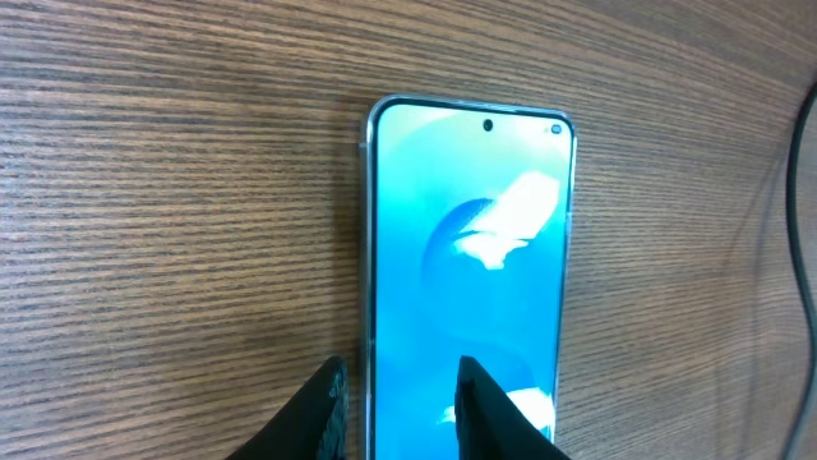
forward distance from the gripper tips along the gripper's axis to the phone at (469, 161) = 4 centimeters.
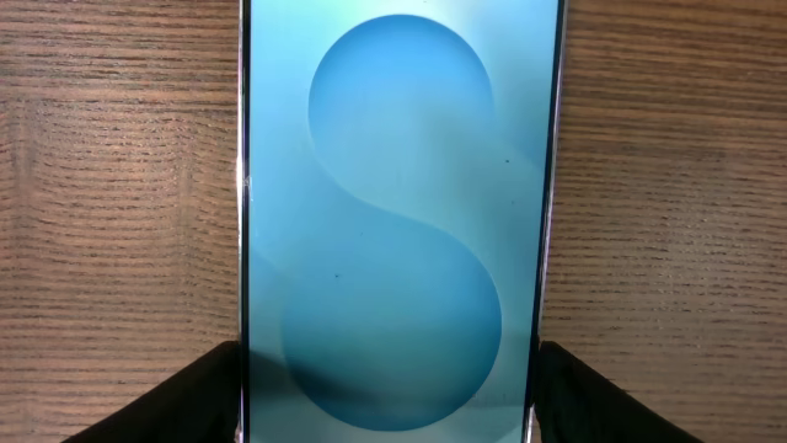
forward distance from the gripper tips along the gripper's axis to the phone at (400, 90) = 2 centimeters.
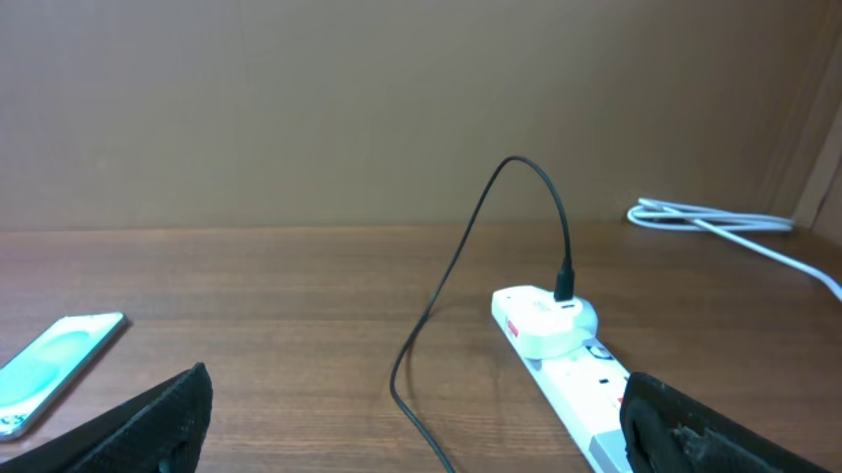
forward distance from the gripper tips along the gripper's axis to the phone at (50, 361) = 22 centimeters.
